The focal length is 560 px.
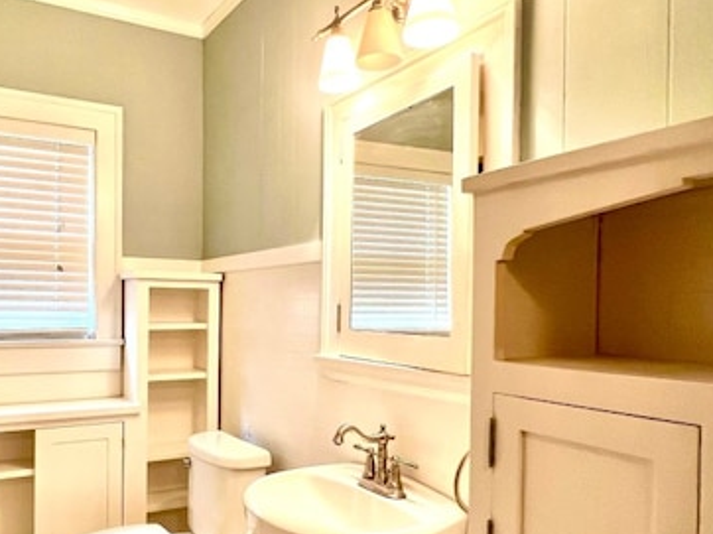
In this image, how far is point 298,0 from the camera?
2075 millimetres

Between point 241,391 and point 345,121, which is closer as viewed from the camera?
point 345,121

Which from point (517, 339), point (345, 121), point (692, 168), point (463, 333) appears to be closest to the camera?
point (692, 168)

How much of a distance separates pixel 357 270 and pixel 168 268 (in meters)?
1.23

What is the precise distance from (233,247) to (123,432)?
91cm

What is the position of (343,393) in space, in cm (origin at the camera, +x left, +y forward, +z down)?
(5, 176, 40)

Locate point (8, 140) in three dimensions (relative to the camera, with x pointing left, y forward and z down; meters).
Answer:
(1.47, 2.21, -0.54)

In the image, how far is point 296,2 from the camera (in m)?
2.09

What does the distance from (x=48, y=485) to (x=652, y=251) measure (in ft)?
6.90

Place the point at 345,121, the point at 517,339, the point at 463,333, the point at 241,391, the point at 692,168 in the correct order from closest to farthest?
the point at 692,168 → the point at 517,339 → the point at 463,333 → the point at 345,121 → the point at 241,391

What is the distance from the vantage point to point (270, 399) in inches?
83.3

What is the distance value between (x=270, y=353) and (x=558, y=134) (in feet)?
4.21

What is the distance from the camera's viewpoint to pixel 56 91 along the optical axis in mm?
2331

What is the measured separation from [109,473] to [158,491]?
0.36 metres

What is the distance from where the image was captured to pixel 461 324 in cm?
140

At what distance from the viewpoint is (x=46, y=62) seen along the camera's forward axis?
7.59ft

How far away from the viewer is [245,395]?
2272 millimetres

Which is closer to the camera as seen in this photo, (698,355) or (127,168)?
(698,355)

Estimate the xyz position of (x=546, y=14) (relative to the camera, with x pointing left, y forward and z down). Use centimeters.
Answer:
(-37, 129, -51)

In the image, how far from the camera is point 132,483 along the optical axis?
2.17 m

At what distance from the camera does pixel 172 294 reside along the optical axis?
252cm

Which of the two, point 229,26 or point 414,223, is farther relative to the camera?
point 229,26

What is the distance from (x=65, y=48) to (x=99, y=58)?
5.7 inches
